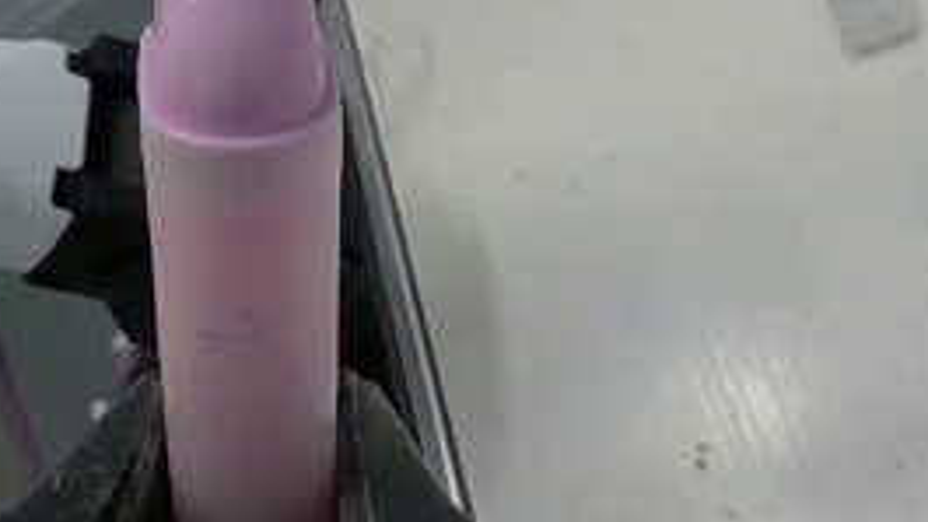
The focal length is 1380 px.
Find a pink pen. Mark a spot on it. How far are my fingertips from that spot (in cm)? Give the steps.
Where the fingertips would meet: pixel (257, 410), depth ≈ 14.9 cm
Pink pen: pixel (236, 89), depth ≈ 9.3 cm
Ahead = object depth − fingertip depth = 9.3 − 14.9 = -5.6 cm
Right of the fingertips ≈ 0.1 cm
Down from the fingertips ≈ -2.8 cm
Distance = √(ahead² + right² + down²) = √((-5.6)² + 0.1² + (-2.8)²) = 6.3 cm
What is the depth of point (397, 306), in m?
0.53
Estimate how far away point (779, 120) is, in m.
0.46
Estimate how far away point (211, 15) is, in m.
0.09
